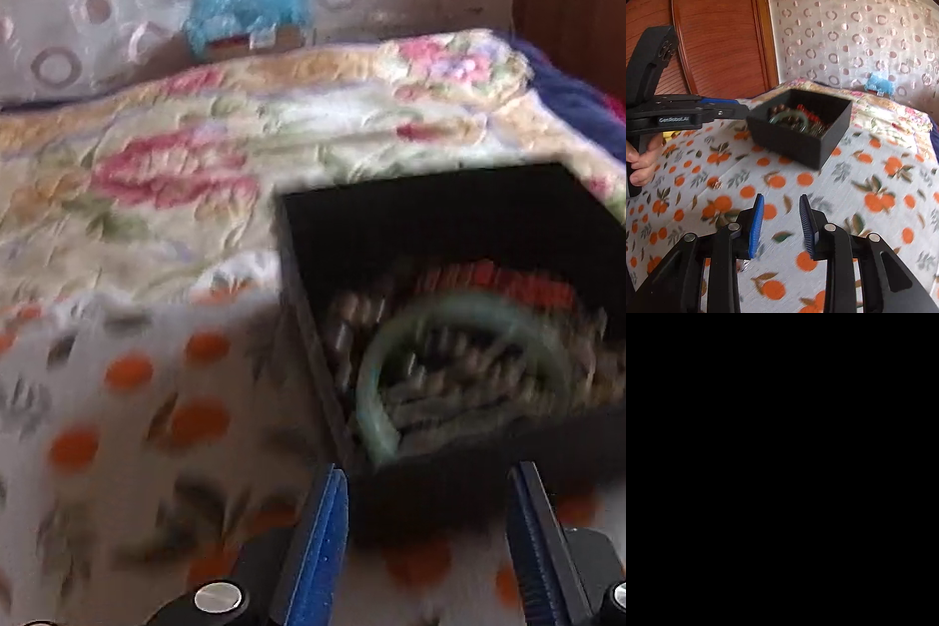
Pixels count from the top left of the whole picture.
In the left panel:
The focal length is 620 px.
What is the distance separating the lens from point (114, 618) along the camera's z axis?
0.561 ft

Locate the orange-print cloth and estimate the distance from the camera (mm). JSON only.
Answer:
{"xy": [31, 448], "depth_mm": 220}

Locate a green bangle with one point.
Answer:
[375, 379]

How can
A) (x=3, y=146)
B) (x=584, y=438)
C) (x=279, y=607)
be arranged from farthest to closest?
(x=3, y=146) > (x=584, y=438) > (x=279, y=607)

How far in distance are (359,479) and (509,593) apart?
70 mm

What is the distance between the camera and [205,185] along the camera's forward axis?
917 mm

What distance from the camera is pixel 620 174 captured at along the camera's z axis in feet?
2.917

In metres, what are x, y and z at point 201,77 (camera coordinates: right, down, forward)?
(-0.250, -0.492, 1.222)

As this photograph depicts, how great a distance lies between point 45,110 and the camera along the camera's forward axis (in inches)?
46.12

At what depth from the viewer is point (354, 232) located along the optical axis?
0.247 meters

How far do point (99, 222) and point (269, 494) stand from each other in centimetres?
75.2

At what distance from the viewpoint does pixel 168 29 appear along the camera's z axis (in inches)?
70.09

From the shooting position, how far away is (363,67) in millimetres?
1221

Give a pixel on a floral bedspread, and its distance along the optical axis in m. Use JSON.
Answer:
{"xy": [130, 168], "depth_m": 0.987}

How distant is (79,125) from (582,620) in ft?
4.094

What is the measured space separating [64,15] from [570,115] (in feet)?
4.902

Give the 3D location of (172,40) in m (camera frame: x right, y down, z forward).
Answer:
(-0.479, -0.859, 1.800)

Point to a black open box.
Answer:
(530,448)

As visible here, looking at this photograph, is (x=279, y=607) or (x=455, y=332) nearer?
(x=279, y=607)

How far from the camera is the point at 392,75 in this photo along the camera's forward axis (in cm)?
121.0

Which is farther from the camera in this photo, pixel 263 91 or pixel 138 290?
pixel 263 91
